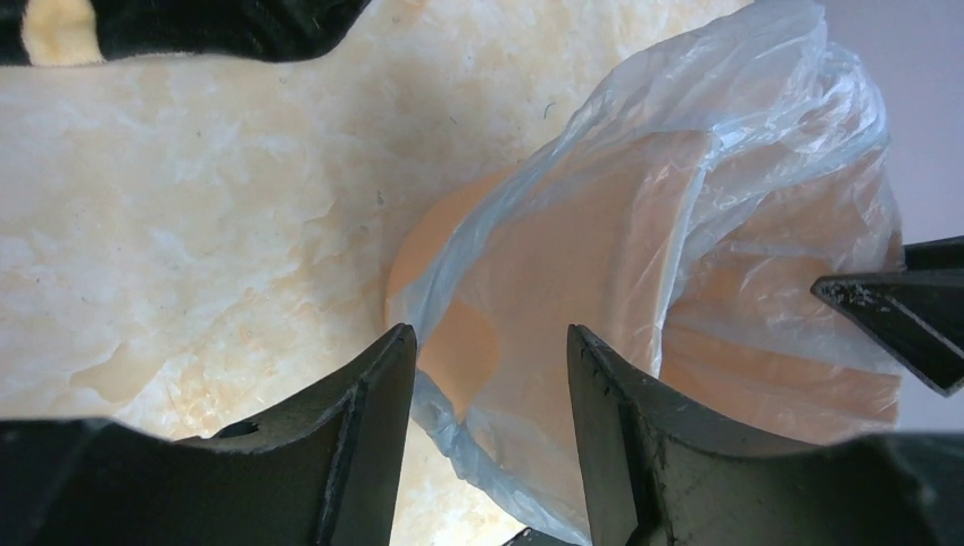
The fingertips would draw even with the trash bag @ (x=661, y=233) after a forward move of 1.0 inches.
Centering the tool tip on the trash bag @ (x=661, y=233) calls for a sideways translation of 2.1 inches to the right.
